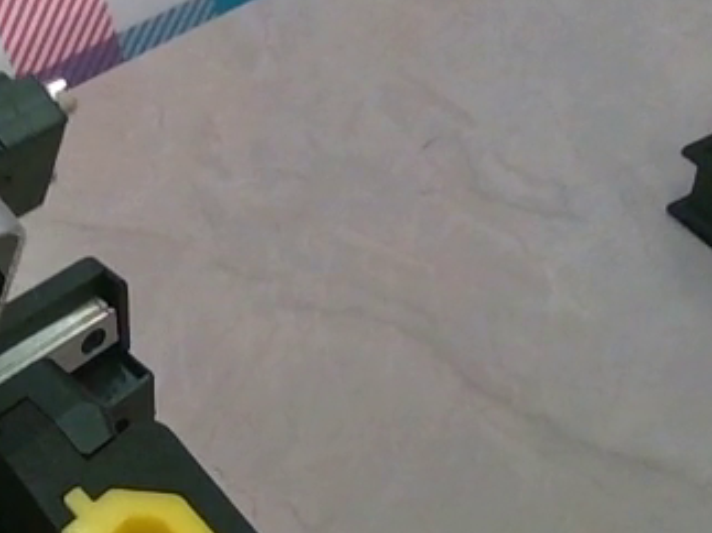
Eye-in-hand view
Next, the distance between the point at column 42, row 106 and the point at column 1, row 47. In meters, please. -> 0.599 m
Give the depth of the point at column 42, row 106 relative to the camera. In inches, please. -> 4.1 in
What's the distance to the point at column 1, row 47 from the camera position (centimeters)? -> 63.6 cm
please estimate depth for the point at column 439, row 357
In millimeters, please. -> 433 mm
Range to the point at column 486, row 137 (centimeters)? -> 54.1 cm
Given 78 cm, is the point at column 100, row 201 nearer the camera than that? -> yes
